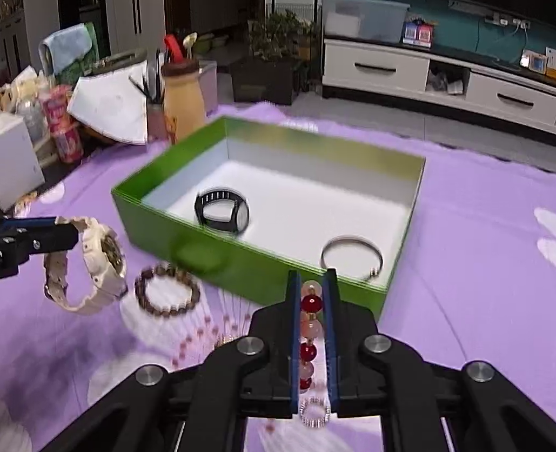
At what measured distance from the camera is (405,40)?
60.84 inches

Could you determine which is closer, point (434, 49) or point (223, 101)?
point (434, 49)

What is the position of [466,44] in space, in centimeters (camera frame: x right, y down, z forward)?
(114.2, -110.5, 158.1)

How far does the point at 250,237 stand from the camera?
358 millimetres

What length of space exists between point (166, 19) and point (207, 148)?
2560mm

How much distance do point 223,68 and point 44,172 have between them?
2.421 metres

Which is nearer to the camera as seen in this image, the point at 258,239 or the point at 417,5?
the point at 258,239

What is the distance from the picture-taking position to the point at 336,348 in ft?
0.260

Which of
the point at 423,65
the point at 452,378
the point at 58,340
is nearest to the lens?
the point at 452,378

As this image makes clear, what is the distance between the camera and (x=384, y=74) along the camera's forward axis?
1.645 m

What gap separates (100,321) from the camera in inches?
10.78

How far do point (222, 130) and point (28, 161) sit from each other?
0.339 m

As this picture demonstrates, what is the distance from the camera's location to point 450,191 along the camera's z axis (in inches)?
16.37

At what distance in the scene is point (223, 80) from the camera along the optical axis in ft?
7.444

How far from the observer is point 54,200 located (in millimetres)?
418

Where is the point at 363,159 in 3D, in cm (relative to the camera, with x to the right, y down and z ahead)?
(10.1, -7.8, 37.8)

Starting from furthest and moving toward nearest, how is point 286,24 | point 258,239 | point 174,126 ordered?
point 286,24 → point 174,126 → point 258,239

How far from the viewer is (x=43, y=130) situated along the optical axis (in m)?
0.534

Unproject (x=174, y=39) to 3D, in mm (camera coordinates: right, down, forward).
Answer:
(-174, -290, 453)

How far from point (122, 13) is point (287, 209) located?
3078 mm

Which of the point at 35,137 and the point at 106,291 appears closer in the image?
the point at 106,291

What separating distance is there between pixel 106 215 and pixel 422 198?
413mm

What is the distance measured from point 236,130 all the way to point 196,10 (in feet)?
9.862
